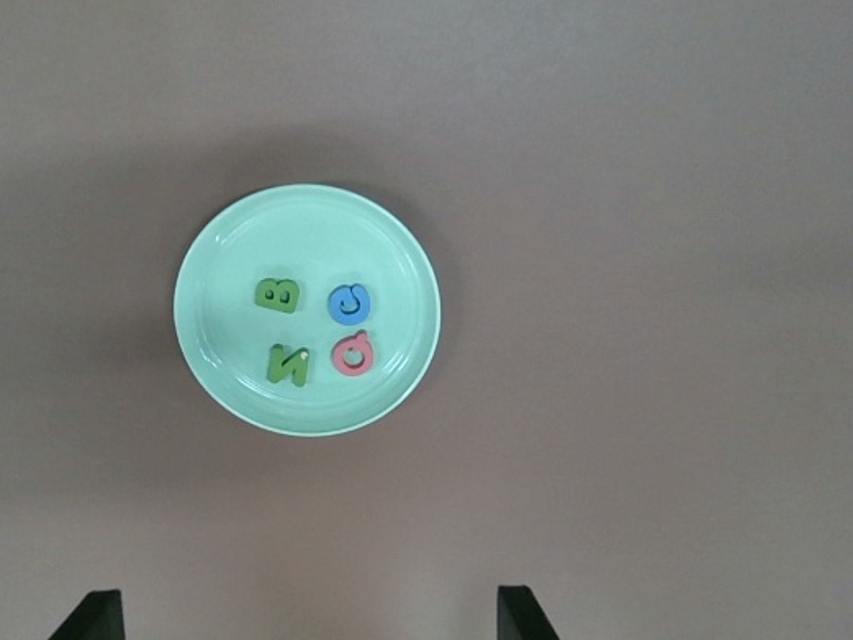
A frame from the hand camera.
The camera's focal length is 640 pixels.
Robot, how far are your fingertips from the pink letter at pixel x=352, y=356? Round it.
About 35 centimetres.
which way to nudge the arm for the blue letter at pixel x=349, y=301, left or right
Right.
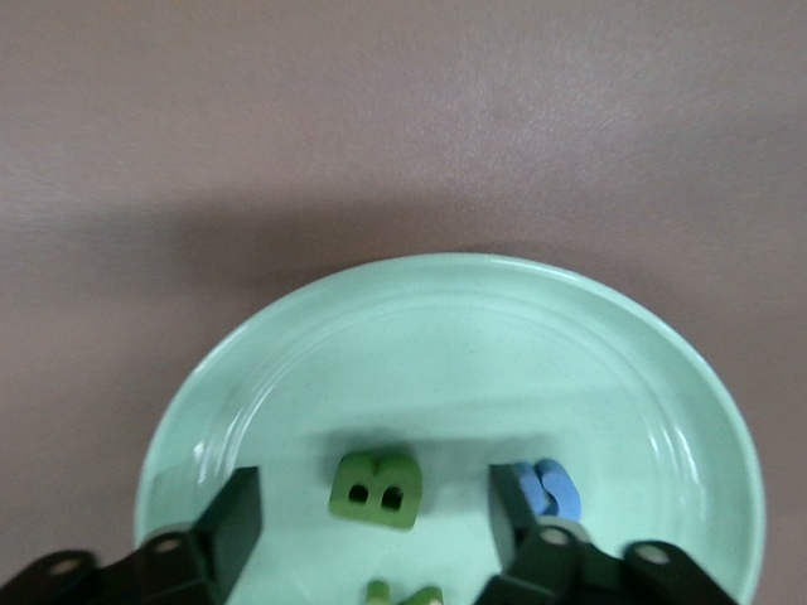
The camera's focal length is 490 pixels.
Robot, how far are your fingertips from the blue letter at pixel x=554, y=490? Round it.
About 6 centimetres.
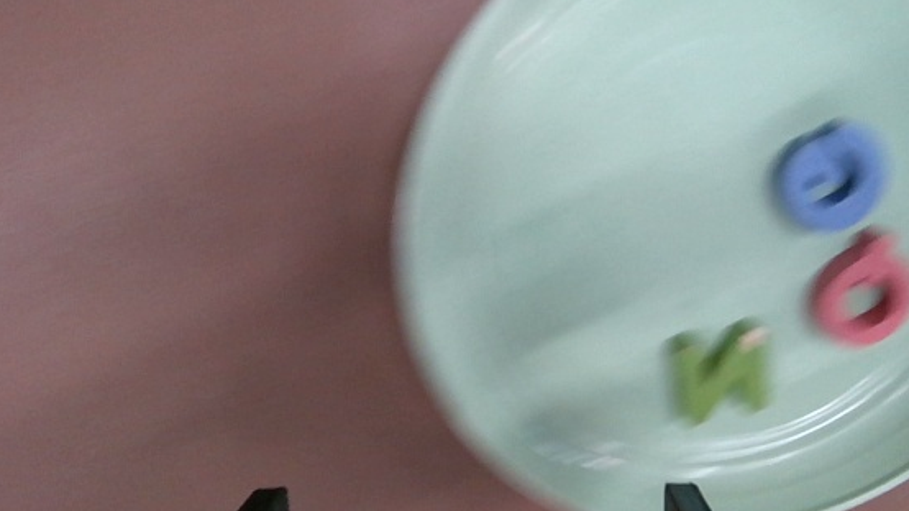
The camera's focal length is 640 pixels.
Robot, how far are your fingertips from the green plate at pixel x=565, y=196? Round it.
About 9 centimetres.
